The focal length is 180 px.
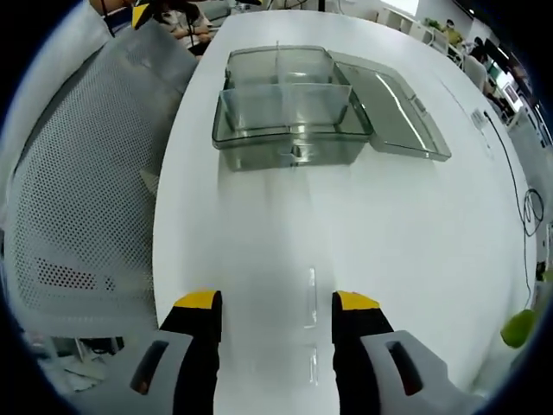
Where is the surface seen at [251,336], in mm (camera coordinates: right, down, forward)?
(-20, 98, 116)

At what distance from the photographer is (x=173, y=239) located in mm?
141

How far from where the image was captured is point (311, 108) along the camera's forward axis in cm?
14.8

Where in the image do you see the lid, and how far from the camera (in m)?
[393,104], 0.152 m

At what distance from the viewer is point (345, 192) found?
0.148 metres

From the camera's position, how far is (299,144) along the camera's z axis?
4.68 inches

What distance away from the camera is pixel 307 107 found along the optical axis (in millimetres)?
147

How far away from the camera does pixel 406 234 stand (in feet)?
0.440

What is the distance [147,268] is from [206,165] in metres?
0.116

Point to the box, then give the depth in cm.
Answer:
[289,113], 15.5 cm

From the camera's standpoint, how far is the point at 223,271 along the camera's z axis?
132mm

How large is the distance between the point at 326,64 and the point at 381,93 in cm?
7.9

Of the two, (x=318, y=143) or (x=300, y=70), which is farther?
(x=300, y=70)

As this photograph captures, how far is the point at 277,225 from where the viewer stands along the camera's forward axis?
0.142m

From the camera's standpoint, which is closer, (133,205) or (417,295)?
(417,295)

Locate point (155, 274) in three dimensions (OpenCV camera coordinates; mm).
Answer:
(-110, 57, 131)

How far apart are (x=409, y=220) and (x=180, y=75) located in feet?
1.278

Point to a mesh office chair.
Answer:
(87,217)

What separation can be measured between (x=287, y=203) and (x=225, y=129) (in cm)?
8.2

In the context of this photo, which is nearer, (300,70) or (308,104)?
(308,104)
